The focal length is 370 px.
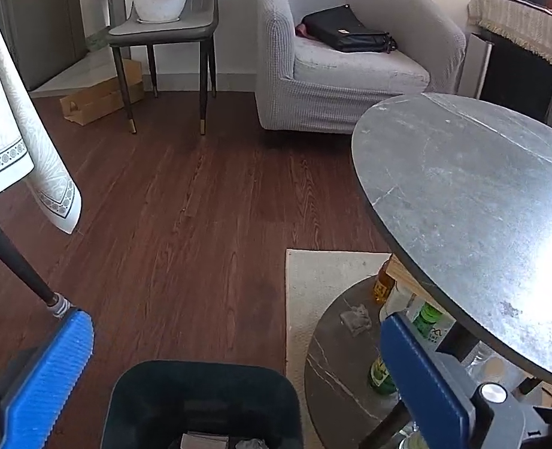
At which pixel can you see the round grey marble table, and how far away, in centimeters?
(505, 232), 26.9 centimeters

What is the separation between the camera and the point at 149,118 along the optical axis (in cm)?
151.7

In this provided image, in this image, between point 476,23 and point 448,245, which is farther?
point 476,23

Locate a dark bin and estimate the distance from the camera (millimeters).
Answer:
[116, 448], 356 millimeters

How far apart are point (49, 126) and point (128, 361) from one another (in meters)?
1.327

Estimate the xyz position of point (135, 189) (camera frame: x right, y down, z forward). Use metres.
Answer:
(-0.455, -0.111, 1.127)

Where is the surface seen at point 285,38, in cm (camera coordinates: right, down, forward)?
(3.9, -55.5, 100.4)

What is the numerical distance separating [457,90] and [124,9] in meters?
1.733

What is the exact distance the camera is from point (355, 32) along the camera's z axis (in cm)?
121.5

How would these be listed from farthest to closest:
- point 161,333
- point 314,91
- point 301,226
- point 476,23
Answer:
point 476,23
point 314,91
point 301,226
point 161,333

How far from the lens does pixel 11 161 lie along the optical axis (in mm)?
392

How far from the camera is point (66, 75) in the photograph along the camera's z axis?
2028 millimetres

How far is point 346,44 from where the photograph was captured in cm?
118.4

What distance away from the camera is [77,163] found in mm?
1227

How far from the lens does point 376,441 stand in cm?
42.9

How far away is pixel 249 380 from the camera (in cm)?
44.0

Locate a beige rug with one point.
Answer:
(314,292)

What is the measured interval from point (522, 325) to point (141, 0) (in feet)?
4.842

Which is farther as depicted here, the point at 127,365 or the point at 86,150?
the point at 86,150

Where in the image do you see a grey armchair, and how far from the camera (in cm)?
(345, 51), 119.9 cm

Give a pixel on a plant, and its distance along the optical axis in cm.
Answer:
(171,11), 120.7 cm

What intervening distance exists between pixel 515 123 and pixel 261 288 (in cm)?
64.6
